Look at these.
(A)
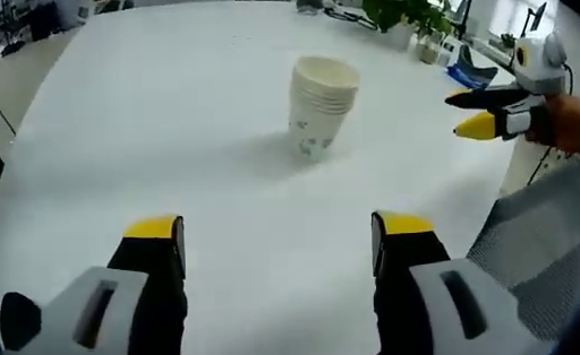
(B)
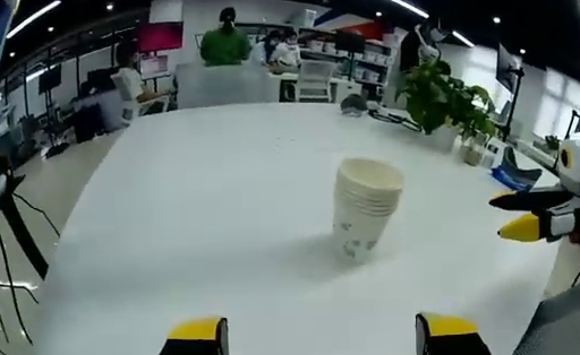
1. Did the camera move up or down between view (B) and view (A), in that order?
down
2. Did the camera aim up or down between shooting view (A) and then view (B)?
up
